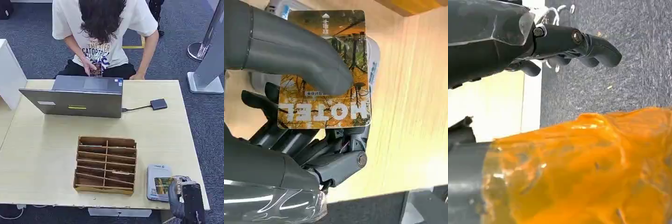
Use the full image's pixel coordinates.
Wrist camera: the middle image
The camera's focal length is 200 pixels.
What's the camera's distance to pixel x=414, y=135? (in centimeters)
31.9 cm
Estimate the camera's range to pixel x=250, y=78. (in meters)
0.200 m
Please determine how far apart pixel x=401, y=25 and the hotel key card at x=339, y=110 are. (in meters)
0.217 m
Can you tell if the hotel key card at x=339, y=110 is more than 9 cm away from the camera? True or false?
True
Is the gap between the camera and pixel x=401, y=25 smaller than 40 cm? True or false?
True
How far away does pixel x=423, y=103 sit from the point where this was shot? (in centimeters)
32.0 cm
